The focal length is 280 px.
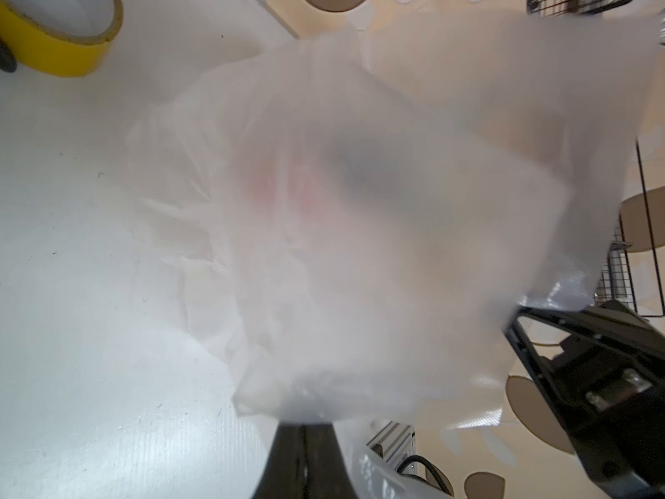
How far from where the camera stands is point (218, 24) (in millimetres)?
347

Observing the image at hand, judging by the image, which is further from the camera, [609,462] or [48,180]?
[48,180]

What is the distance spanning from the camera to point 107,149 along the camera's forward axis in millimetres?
232

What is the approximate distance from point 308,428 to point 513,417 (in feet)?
2.549

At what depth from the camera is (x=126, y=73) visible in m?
0.250

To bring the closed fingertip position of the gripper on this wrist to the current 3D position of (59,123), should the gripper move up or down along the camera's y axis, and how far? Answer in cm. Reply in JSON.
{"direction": "up", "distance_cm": 14.6}

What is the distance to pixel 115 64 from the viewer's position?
242 mm

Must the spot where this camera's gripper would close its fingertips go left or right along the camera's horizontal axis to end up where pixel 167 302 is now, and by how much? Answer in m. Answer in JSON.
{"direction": "left", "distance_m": 0.157}

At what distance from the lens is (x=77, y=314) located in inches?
8.06

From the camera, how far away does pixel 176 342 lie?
0.267 m

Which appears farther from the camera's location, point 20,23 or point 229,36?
point 229,36

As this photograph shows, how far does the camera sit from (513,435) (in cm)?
66.1

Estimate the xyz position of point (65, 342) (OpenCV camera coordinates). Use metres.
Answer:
(-0.209, 0.068, 0.197)

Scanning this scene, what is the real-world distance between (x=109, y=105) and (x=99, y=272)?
0.143 metres

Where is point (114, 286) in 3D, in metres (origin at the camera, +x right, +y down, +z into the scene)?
(-0.192, 0.031, 0.227)

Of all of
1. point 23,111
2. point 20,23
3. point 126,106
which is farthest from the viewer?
point 126,106

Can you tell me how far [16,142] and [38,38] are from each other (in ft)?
0.231

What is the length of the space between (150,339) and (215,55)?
1.059 ft

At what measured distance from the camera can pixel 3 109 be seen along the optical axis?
179 millimetres

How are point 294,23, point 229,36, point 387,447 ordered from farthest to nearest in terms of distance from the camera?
point 387,447
point 294,23
point 229,36

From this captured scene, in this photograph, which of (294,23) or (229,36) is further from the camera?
(294,23)

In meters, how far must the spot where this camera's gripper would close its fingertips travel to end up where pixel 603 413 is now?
0.187

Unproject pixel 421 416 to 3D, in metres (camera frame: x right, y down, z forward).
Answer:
(0.035, 0.063, 0.116)

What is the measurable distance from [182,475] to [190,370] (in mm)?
92

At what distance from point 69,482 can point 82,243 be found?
6.77 inches

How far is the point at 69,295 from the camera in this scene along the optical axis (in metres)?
0.202

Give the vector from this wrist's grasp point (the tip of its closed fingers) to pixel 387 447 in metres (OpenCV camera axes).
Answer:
(0.126, 0.353, 0.527)
